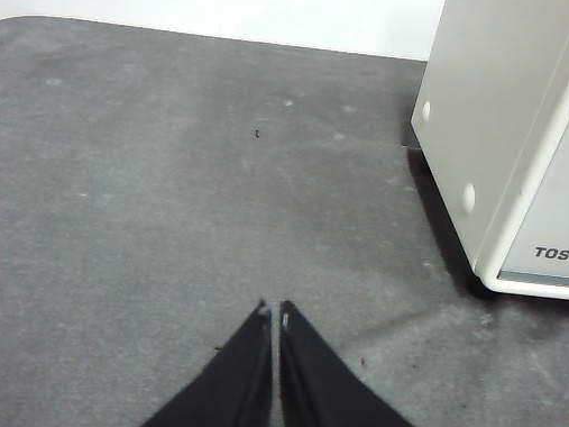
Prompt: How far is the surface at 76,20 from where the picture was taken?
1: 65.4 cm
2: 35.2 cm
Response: 1

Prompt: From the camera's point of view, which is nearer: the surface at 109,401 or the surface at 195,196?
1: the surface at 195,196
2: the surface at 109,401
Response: 2

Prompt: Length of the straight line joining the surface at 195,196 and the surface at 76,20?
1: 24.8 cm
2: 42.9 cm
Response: 2

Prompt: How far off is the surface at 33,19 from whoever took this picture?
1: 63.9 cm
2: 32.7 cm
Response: 1

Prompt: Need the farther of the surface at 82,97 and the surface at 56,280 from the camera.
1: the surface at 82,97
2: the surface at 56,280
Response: 1

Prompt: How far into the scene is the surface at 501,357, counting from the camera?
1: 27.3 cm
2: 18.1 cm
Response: 1

